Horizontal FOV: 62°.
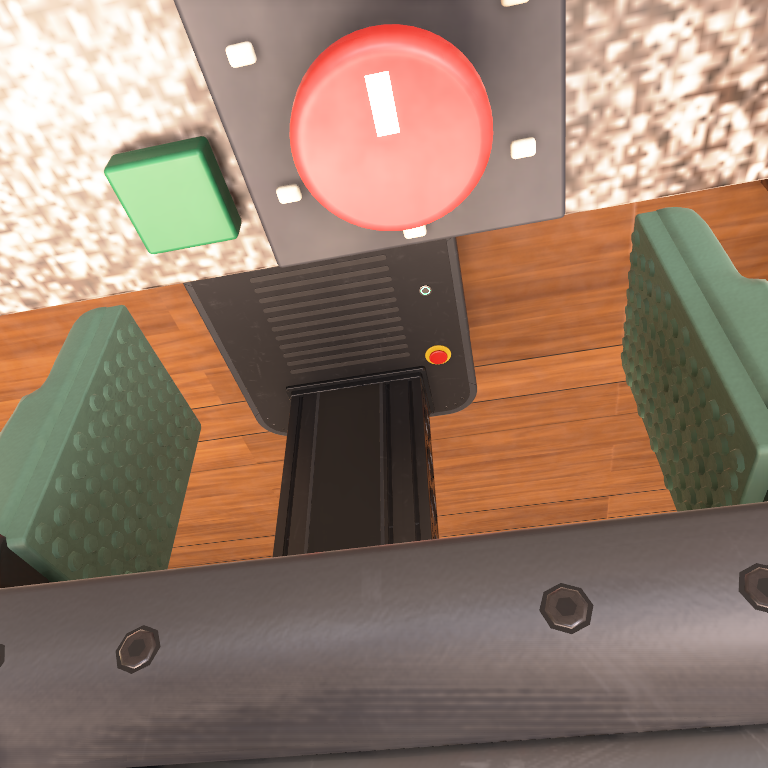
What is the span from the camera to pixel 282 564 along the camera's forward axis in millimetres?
69

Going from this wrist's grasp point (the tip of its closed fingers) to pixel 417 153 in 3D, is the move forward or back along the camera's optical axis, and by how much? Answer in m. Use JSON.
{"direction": "forward", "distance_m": 0.045}

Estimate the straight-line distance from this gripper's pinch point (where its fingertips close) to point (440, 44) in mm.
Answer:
80

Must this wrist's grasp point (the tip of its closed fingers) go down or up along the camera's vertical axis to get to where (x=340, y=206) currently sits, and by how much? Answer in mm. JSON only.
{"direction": "up", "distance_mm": 42}

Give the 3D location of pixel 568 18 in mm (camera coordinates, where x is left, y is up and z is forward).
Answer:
(-55, 108, 190)

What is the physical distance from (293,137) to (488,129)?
2.07 inches

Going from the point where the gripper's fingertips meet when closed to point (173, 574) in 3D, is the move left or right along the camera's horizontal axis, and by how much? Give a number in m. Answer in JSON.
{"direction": "left", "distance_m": 0.024}

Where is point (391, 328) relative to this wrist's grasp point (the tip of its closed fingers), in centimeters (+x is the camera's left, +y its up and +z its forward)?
(-1.3, 8.8, 100.7)

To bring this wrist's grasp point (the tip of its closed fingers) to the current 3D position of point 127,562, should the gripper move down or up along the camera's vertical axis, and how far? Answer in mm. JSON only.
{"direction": "down", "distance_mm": 41}

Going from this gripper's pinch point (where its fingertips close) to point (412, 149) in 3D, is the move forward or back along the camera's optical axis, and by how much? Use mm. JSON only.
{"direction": "forward", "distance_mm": 44}

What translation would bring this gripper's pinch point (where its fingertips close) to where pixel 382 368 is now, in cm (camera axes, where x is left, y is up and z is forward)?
(0.3, 1.9, 108.2)

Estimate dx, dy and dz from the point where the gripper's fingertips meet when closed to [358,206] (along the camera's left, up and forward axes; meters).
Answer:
(0.008, 0.042, 0.057)

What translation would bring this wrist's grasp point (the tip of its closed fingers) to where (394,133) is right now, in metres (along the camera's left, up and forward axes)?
(-0.002, 0.057, 0.041)

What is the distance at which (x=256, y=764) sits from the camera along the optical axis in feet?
0.19

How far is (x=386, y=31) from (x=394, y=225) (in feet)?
0.17

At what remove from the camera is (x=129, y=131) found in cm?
21.4

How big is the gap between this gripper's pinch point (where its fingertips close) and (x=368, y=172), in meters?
0.07

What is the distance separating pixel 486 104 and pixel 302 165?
0.05m

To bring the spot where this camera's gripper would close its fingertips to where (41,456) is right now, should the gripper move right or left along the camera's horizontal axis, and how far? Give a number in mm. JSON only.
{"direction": "left", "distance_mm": 53}

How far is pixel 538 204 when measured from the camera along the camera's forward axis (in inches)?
8.72
